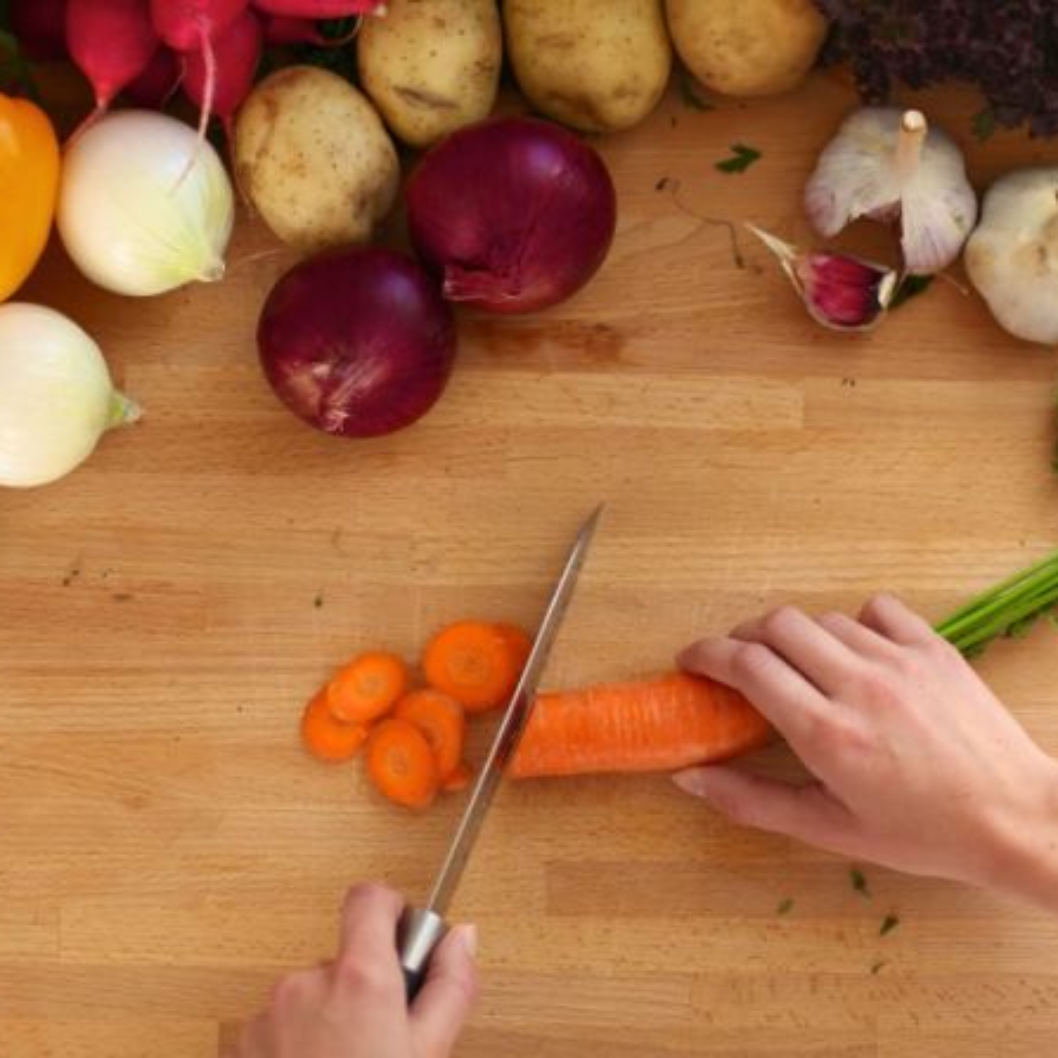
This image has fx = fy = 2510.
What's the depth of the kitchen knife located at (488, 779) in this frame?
97.5cm.
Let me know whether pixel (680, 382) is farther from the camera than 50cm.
yes
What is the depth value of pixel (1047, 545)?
101.5cm, roughly.
